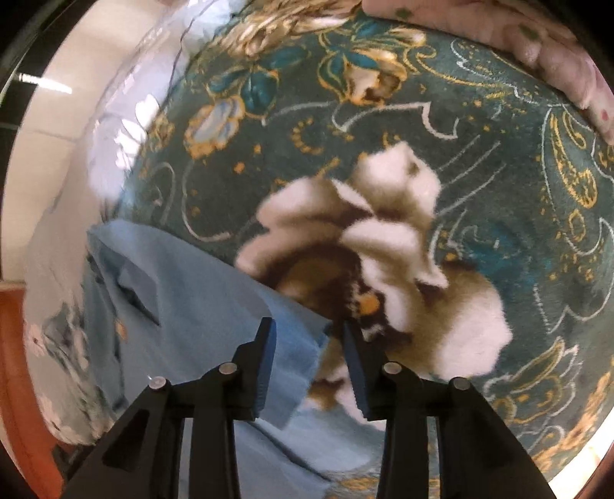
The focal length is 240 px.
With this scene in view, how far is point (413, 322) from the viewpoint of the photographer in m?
0.112

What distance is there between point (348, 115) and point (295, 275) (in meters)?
0.109

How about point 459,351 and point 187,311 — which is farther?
point 187,311

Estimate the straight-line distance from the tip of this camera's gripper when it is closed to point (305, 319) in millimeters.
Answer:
6

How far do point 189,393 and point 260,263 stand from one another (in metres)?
0.100

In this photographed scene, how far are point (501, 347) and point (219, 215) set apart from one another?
210 mm

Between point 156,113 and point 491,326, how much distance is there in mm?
430

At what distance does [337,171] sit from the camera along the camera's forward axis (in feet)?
0.435

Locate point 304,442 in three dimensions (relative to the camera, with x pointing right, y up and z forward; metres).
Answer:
(-0.001, -0.129, 0.136)

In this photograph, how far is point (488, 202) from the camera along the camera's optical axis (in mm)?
93

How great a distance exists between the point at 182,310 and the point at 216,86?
23.7 centimetres

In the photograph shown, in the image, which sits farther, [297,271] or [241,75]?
[241,75]

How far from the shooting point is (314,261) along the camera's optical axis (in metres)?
0.138

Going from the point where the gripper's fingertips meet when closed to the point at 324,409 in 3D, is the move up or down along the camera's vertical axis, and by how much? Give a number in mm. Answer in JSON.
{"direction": "down", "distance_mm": 57}

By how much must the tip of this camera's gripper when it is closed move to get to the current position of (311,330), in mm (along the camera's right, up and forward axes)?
(2, -1, 1)

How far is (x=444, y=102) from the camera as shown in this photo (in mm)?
100

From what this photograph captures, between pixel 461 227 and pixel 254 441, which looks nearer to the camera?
pixel 461 227

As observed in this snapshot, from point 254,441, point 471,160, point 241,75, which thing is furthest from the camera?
point 241,75

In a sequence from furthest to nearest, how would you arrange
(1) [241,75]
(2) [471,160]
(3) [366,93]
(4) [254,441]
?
(1) [241,75] → (4) [254,441] → (3) [366,93] → (2) [471,160]

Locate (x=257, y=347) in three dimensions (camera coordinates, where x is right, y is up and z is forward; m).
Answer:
(-0.020, -0.034, 0.092)

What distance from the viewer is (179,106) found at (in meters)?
0.228

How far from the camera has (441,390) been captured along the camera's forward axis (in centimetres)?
6.6

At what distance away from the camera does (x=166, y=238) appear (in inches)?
7.16

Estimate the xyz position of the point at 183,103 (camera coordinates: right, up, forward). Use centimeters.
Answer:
(-16.0, 20.8, 22.4)

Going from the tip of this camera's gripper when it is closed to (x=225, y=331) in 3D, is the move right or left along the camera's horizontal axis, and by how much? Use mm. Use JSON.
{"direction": "left", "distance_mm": 58}

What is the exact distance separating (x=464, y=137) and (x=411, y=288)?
0.092 m

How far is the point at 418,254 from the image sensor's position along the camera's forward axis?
4.40 inches
